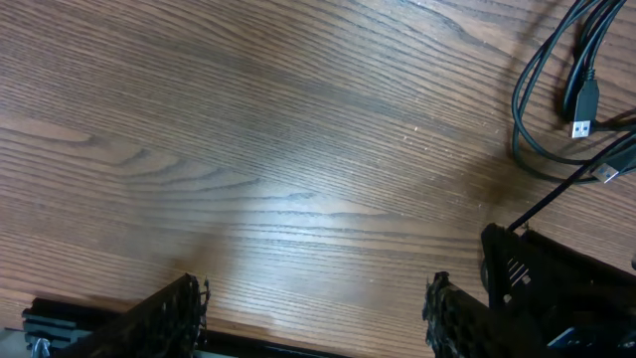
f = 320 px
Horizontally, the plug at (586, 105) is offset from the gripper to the right.
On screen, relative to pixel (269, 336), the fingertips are higher.
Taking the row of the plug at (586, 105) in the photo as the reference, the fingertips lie below it.
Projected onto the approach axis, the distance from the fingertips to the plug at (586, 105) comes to 15.7 centimetres.
